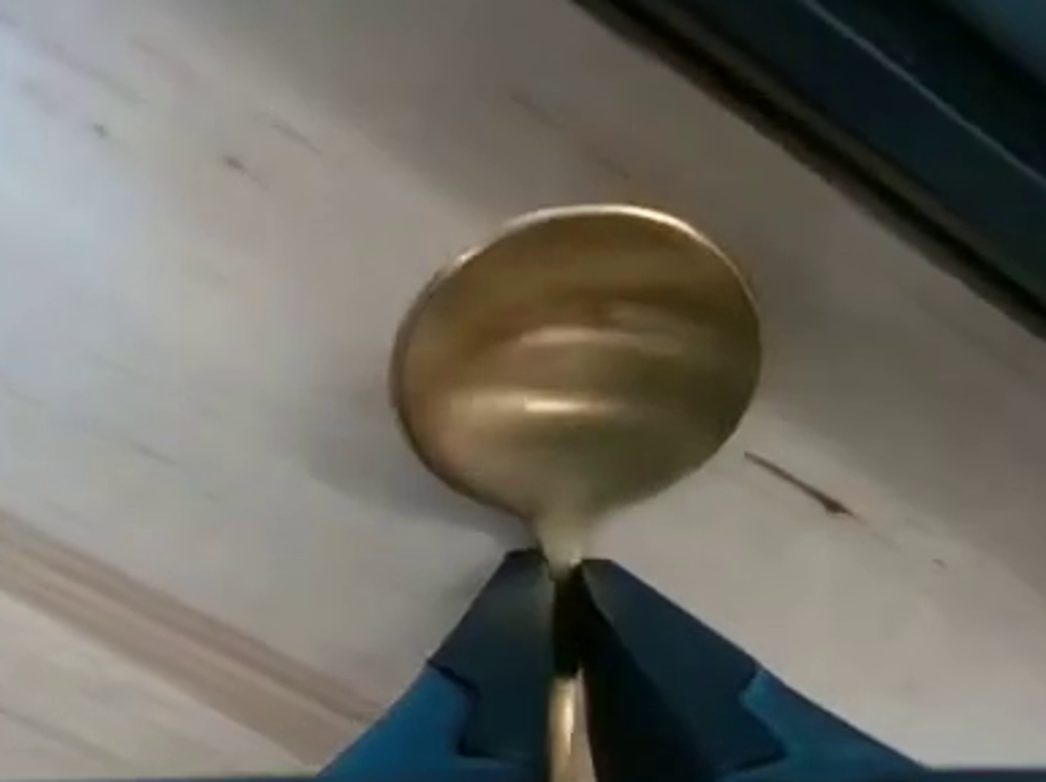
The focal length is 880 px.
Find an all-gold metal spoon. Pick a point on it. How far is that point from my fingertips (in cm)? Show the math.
Where the fingertips would meet: pixel (586, 589), depth ≈ 10.9 cm
All-gold metal spoon: pixel (577, 359), depth ≈ 10.3 cm
Forward = object depth - fingertip depth = 10.3 - 10.9 = -0.6 cm
Right of the fingertips ≈ -0.2 cm
Down from the fingertips ≈ -2.8 cm
Distance = √(forward² + right² + down²) = √((-0.6)² + (-0.2)² + (-2.8)²) = 2.9 cm
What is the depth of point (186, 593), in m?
0.111
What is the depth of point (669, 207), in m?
0.101
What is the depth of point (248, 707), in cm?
11.6
